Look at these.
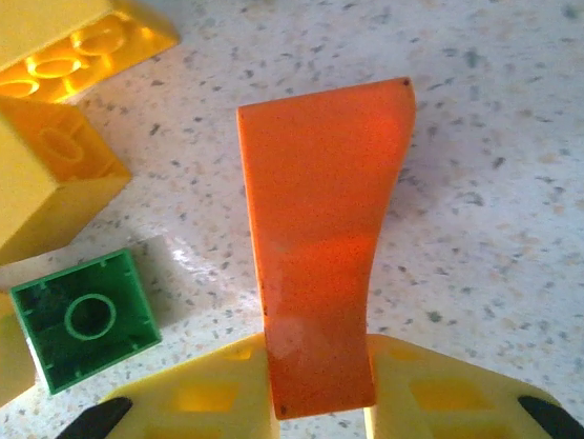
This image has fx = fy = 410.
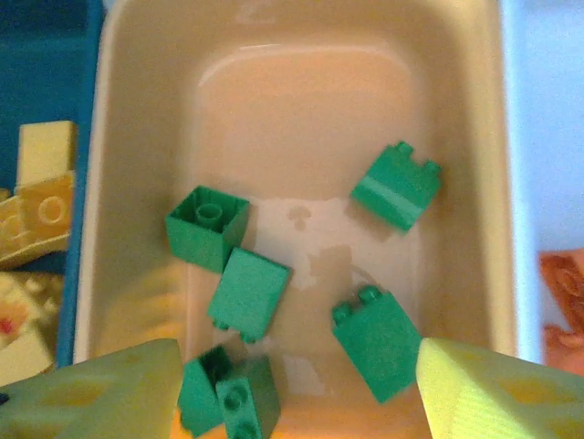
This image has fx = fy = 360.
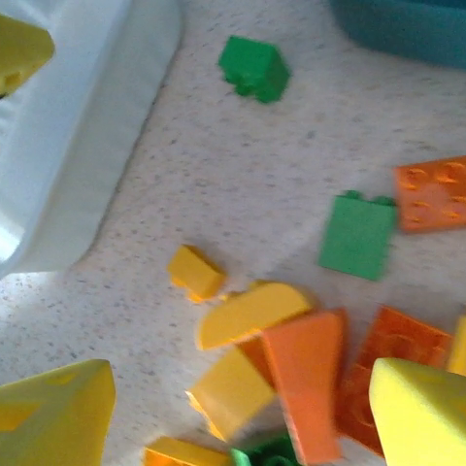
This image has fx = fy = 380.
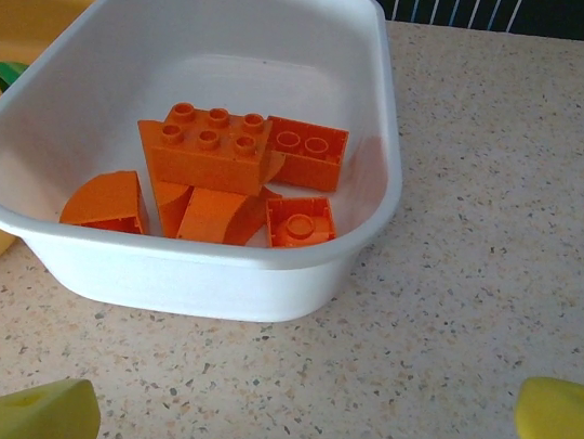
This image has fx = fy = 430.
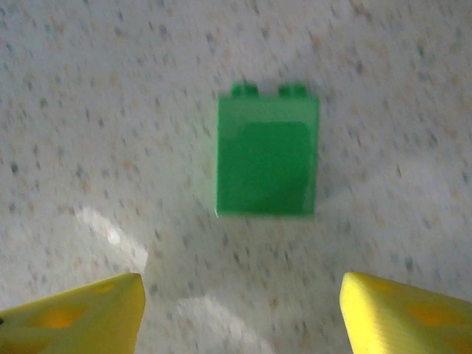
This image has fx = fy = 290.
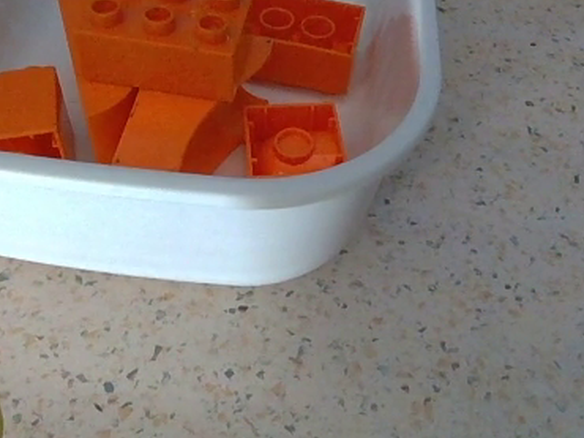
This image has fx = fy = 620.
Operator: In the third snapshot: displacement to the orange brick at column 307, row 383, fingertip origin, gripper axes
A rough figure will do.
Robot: Right: 3 cm, down: 7 cm and forward: 6 cm.
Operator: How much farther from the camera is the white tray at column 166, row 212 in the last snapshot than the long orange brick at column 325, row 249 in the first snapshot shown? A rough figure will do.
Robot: 6 cm.
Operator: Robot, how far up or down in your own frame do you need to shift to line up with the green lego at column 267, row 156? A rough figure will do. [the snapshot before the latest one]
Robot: Up: 4 cm.
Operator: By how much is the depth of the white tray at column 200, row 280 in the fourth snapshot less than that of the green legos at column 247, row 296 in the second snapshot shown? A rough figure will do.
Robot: 4 cm.
